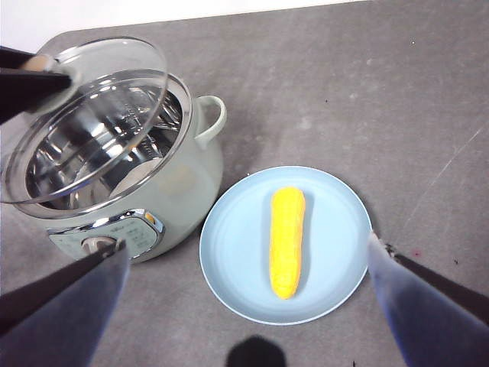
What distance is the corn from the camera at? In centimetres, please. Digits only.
37.8

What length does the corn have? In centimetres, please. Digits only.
13.1

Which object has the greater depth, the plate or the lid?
lid

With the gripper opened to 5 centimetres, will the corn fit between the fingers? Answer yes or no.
Yes.

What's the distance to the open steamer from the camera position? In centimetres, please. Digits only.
39.1

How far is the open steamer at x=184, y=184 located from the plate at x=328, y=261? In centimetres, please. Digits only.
18.4

